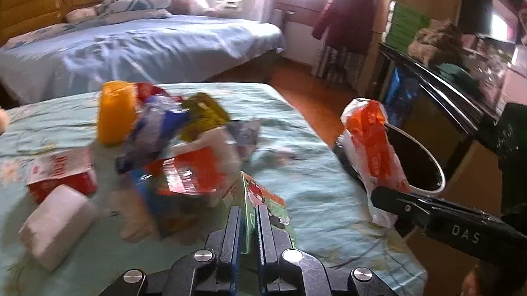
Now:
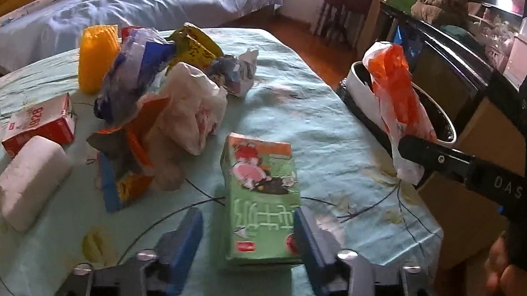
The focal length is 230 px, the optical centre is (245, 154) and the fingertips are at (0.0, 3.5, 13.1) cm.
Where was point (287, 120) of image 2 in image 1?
[287, 182]
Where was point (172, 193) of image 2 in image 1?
[190, 247]
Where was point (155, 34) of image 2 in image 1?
[173, 103]
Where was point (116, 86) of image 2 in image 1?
[137, 148]
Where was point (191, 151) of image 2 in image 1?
[205, 214]
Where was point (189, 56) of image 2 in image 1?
[201, 123]
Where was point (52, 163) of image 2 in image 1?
[80, 215]
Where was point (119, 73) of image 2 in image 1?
[140, 137]
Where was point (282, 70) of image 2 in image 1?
[284, 130]
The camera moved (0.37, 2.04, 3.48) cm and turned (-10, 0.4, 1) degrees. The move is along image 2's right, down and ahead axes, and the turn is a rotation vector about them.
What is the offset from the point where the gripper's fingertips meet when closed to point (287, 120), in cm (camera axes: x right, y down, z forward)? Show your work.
In image 1: (287, 182)
Lens distortion: small
Without the rotation = (287, 182) rotated by (10, -0.4, -1) degrees = (285, 141)
Shift in y = 141 - 120 = 21 px
Pixels from centre = 141 - 154 = -13 px
Depth = (focal length * move down - pixels from centre * move ahead) / shift = (230 * 2.04 - (-13) * 3.48) / 21 = (469.2 - (-45.24)) / 21 = 514.44 / 21 = 24.5 cm
Right of the camera = (x - centre x) * depth / focal length = (287 - 245) * 24.5 / 230 = 4.5 cm
Down from the camera = (y - centre y) * depth / focal length = (120 - 154) * 24.5 / 230 = -3.6 cm
Offset = (right, down, depth) - fingertips = (4.5, -3.6, 24.5) - (0.0, 3.5, 13.1) = (4.5, -7.1, 11.4) cm
Between the fingers? no
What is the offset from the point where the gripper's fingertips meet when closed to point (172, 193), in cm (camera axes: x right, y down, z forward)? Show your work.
In image 1: (190, 247)
Lens distortion: too large to triangulate
Estimated depth ~ 15.9 cm
Right of the camera ~ -5.3 cm
Down from the camera ~ 2.8 cm
Offset = (right, down, depth) - fingertips = (-5.3, 2.8, 15.9) - (0.0, 3.5, 13.1) = (-5.3, -0.7, 2.8) cm
Between the fingers? no
